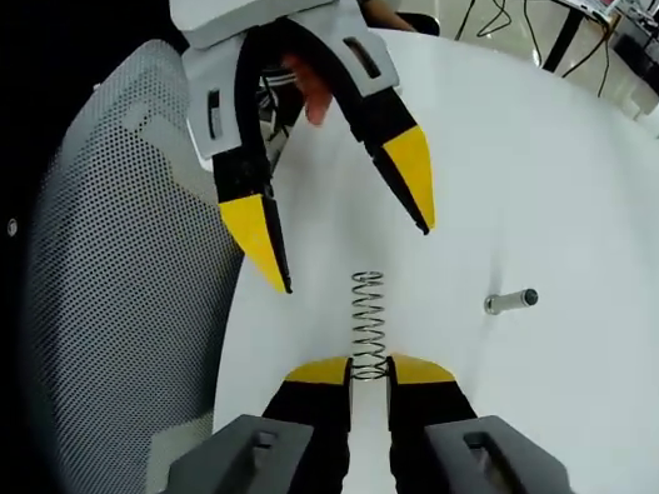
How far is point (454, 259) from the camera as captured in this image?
0.644ft

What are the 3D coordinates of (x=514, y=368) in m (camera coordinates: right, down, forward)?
(0.148, 0.102, 0.161)

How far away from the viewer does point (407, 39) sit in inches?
11.41

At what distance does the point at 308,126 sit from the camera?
258 mm

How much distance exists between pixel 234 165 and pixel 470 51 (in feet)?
1.269

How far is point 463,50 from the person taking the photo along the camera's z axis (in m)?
0.272

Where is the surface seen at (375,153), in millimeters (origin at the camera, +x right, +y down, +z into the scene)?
(20, -42, 111)

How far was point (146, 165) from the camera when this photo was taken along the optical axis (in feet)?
0.513

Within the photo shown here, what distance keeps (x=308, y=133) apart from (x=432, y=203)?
0.185m

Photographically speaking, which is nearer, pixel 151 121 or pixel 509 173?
pixel 151 121

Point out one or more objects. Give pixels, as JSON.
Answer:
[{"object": "grey mesh chair", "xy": [113, 259]}, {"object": "thin silver wire spring", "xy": [367, 309]}]

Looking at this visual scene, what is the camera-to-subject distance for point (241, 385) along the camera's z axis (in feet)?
0.631

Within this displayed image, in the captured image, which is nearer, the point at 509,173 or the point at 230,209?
the point at 230,209

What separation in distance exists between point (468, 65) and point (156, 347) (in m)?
0.476

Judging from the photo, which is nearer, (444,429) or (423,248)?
(444,429)

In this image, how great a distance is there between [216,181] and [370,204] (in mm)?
141

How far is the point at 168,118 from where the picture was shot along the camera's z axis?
15.8 centimetres

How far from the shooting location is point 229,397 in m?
0.191
